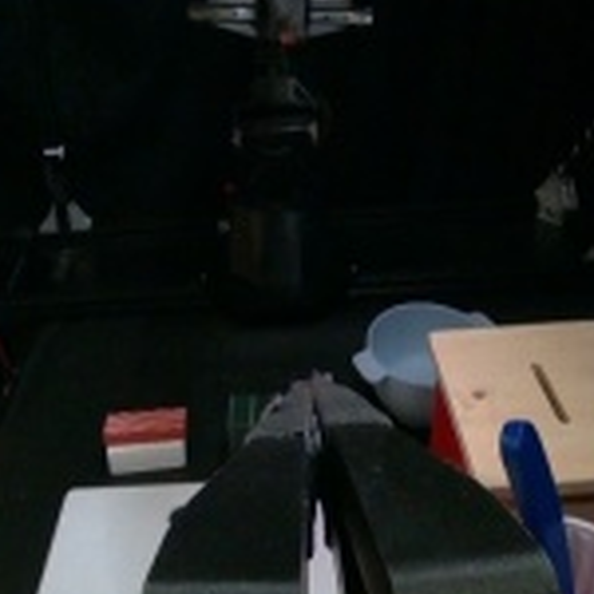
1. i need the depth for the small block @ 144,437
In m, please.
0.529 meters
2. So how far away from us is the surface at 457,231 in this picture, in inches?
33.1 inches
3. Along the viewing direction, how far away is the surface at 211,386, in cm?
63.5 centimeters
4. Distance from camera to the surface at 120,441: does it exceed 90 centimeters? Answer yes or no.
No
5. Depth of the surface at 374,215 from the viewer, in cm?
86.0 centimeters
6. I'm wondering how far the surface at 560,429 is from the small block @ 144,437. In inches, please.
12.9 inches
